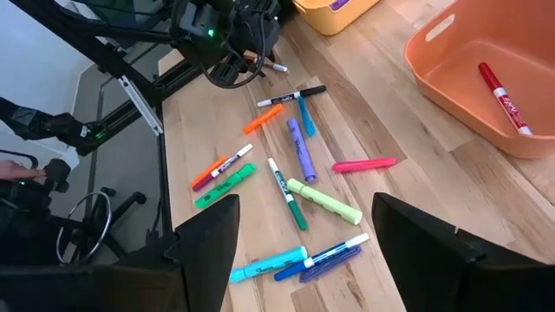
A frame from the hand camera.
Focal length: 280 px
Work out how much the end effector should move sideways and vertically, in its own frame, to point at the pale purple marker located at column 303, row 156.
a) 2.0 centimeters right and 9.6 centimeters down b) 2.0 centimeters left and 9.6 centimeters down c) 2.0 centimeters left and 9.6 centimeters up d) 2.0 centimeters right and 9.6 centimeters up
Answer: a)
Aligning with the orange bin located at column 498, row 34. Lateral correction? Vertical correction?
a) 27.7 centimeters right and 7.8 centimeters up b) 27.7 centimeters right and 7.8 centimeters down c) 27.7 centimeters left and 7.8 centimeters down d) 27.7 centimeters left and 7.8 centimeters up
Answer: a)
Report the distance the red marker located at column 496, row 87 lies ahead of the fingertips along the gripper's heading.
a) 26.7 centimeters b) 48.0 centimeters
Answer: a)
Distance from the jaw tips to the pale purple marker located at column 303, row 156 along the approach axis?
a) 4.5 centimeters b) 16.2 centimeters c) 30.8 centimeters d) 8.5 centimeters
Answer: c)
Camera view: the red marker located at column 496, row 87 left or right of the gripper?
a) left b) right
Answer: b)
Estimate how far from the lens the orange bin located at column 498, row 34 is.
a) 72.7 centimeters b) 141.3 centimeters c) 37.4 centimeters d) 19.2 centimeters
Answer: c)
